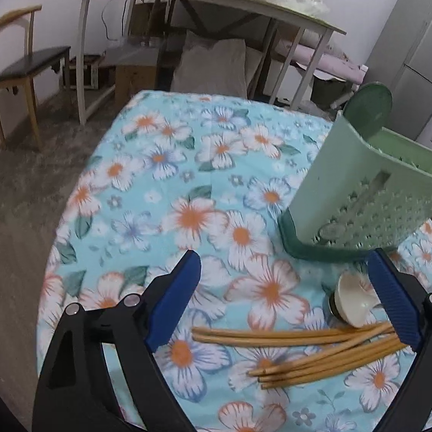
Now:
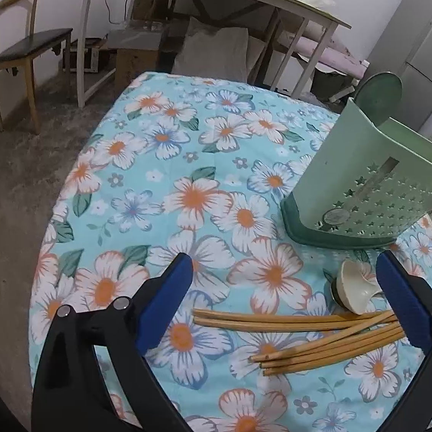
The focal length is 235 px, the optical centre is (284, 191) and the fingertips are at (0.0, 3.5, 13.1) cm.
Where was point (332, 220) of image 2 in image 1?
[329, 235]
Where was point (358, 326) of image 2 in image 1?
[357, 338]
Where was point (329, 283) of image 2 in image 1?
[327, 297]
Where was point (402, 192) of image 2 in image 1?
[397, 203]
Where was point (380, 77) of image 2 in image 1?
[368, 89]
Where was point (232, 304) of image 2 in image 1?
[230, 321]
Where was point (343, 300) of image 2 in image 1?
[341, 313]
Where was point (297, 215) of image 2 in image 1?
[293, 231]
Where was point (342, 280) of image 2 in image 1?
[339, 294]
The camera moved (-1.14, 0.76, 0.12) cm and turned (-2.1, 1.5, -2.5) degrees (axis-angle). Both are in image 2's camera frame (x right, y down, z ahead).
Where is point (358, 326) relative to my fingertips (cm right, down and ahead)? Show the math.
In image 1: (357, 338)
Lens distortion: large, but it mostly cancels out here
Without the rotation = (357, 338) rotated by (2.1, -1.5, 2.5) degrees = (343, 328)
Disparity in x = 343 - 358 = -15 px
Pixels from centre = 343 - 284 = 59 px
Depth = (focal length * move right - pixels from centre * move ahead) / disparity = (235 * (-1.14) - 59 * 0.12) / (-15) = (-267.9 - 7.08) / (-15) = -274.98 / (-15) = 18.3 cm
Right of the camera ~ 6.8 cm
Down from the camera ~ 12.5 cm
From the fingertips = (right, down, depth) - fingertips = (6.8, 12.5, 18.3) - (0.0, 3.5, 13.1) = (6.8, 9.0, 5.2) cm
If I closed now, would that point be between the fingertips? no
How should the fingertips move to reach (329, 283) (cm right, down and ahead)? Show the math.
In image 1: (327, 297)
Lens distortion: large, but it mostly cancels out here
Without the rotation = (327, 297) rotated by (2.1, -1.5, 2.5) degrees = (316, 288)
Disparity in x = 316 - 329 = -13 px
Pixels from centre = 316 - 284 = 32 px
Depth = (focal length * move right - pixels from centre * move ahead) / disparity = (235 * (-1.14) - 32 * 0.12) / (-13) = (-267.9 - 3.84) / (-13) = -271.74 / (-13) = 20.9 cm
Right of the camera ~ 4.2 cm
Down from the camera ~ 8.8 cm
From the fingertips = (right, down, depth) - fingertips = (4.2, 8.8, 20.9) - (0.0, 3.5, 13.1) = (4.2, 5.3, 7.8) cm
If I closed now, would that point be between the fingertips? no
